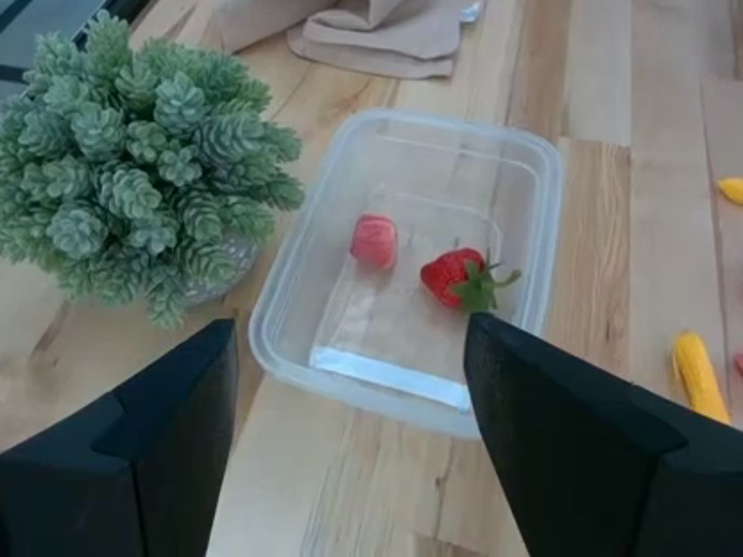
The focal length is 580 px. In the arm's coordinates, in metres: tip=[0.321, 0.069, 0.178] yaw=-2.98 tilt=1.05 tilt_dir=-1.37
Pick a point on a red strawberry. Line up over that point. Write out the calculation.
Red strawberry: at (457, 278)
Going straight down, the gripper lands: below the image
Gap right in the image ≈ 0.062 m
Gap up in the image ≈ 0.121 m
Image right, in the arm's axes = (cos(yaw), sin(yaw)) = (cos(-2.98), sin(-2.98)) = (-0.987, -0.161)
Image up, in the arm's axes = (-sin(yaw), cos(yaw)) = (0.161, -0.987)
Move = gap right × image right + gap up × image up = 0.062 × (-0.987, -0.161) + 0.121 × (0.161, -0.987) = (-0.042, -0.129) m
Goal = tip + move = (0.321, 0.069) + (-0.042, -0.129) = (0.279, -0.060) m
Length of the move = √((-0.042)² + (-0.129)²) = 0.136 m
Lined up before the move (within 0.02 m)? 0.136 ≥ 0.02, so no
